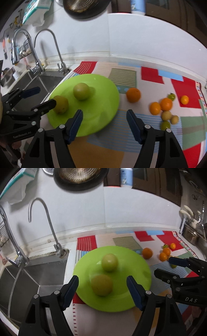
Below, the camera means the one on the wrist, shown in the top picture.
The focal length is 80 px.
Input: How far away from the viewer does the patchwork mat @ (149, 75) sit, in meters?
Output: ~0.289 m
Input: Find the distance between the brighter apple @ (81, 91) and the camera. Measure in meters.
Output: ~0.204 m
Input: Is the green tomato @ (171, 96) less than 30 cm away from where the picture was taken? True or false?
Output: true
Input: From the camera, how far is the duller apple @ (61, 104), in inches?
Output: ~6.7 in
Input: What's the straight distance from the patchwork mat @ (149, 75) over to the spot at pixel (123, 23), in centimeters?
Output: ~23.6 cm
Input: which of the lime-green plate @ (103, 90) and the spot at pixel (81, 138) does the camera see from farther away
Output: the lime-green plate @ (103, 90)
